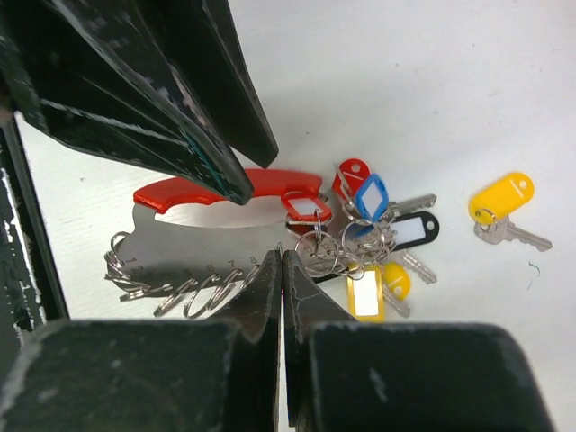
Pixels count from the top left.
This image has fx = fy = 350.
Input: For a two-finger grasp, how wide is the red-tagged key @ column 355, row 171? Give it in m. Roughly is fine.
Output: 0.02 m
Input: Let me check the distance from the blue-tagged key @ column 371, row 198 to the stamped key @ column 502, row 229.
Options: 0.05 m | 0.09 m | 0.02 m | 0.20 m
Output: 0.09 m
